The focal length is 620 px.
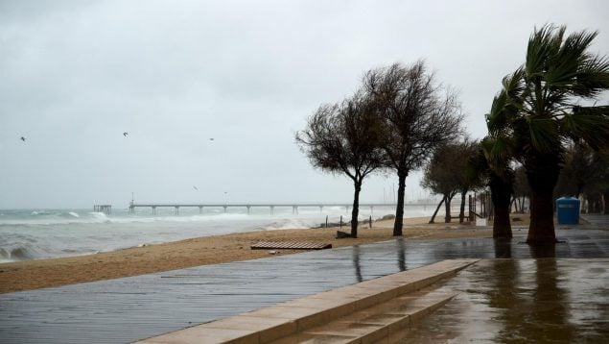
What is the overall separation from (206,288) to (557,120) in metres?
11.0

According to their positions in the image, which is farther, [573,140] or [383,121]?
[383,121]

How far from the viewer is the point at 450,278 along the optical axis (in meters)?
10.6

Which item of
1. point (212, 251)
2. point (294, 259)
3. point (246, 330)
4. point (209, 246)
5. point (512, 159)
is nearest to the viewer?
point (246, 330)

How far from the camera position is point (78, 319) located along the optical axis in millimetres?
6832

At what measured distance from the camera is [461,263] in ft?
40.5

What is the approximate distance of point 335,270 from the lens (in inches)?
465

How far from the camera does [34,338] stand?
590cm

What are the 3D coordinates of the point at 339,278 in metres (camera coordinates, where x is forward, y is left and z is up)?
(10.39, -0.58, -1.78)

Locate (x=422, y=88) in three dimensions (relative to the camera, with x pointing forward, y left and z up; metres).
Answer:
(29.62, -5.65, 3.97)

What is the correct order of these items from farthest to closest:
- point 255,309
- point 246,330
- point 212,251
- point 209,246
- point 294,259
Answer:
point 209,246 → point 212,251 → point 294,259 → point 255,309 → point 246,330

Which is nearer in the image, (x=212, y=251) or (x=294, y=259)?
(x=294, y=259)

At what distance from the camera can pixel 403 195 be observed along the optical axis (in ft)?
98.2

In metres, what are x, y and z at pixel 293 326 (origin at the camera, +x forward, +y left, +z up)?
(6.06, 0.10, -1.51)

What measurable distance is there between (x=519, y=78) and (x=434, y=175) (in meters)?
33.3

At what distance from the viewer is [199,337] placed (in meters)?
5.41

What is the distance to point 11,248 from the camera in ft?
98.1

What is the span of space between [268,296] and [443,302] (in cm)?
233

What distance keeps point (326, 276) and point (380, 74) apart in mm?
20876

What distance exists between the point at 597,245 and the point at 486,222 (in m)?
22.7

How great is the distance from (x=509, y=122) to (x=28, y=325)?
13920mm

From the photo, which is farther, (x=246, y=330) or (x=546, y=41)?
(x=546, y=41)

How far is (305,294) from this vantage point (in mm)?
8383
